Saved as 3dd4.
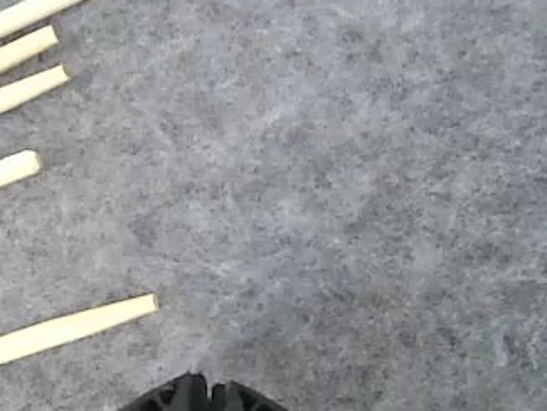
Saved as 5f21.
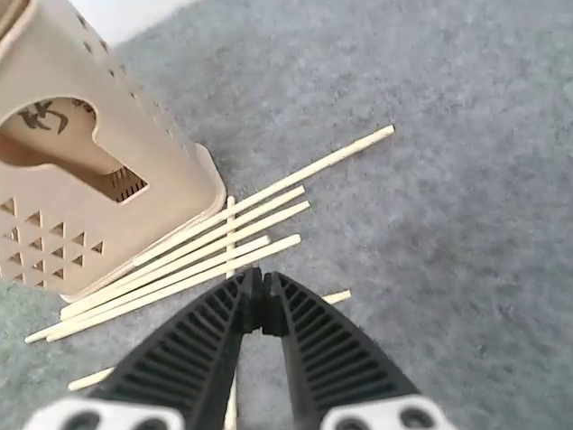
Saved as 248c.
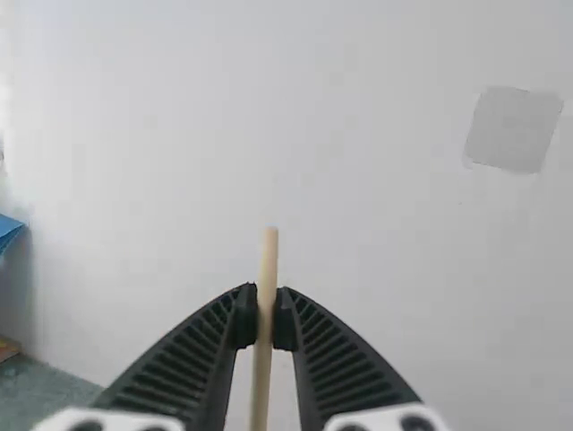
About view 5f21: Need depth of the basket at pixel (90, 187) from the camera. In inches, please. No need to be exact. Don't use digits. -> Nine inches.
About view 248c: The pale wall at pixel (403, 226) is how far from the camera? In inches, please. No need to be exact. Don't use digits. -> Fourteen inches.
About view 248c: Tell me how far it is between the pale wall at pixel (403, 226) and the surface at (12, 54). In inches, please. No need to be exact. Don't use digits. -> Eighteen inches.
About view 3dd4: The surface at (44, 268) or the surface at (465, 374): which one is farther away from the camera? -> The surface at (44, 268).
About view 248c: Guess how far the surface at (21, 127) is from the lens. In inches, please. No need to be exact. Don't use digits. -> Eighteen inches.
